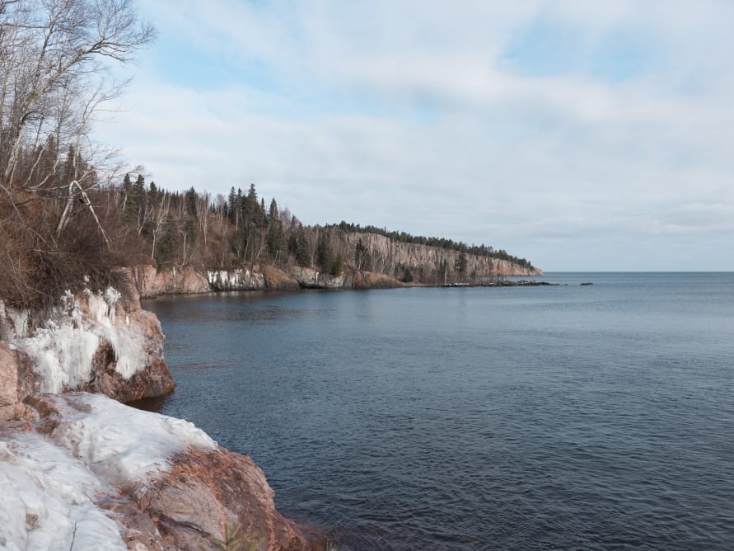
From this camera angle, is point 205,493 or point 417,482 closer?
point 205,493

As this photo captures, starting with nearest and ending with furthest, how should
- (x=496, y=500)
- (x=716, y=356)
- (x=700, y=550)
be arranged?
1. (x=700, y=550)
2. (x=496, y=500)
3. (x=716, y=356)

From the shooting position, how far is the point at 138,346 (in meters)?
19.8

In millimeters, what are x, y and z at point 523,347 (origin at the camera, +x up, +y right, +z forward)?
(-5096, 11044, 34655)

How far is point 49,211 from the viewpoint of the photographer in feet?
57.9

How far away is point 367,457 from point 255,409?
20.9ft

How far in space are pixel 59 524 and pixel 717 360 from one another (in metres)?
34.0

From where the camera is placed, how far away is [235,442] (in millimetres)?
15518

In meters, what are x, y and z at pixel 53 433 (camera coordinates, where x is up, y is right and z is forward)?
(-2.76, -5.48, 8.44)

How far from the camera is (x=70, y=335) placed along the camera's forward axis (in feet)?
52.3

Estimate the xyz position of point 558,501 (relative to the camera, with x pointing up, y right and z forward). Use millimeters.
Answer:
(-5419, 4593, 11764)

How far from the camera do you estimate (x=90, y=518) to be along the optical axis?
6355 millimetres

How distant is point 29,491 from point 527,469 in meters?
11.7

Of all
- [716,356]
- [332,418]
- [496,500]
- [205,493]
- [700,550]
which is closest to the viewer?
[205,493]

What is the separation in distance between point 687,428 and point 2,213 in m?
23.6

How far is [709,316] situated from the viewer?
57128mm

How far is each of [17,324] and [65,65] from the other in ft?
27.0

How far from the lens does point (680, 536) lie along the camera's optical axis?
10.4m

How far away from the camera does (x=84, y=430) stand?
8.65 m

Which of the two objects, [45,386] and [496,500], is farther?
[45,386]

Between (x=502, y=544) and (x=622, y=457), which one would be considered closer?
(x=502, y=544)

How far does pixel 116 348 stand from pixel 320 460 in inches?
375

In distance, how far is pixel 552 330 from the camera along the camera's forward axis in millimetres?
45381
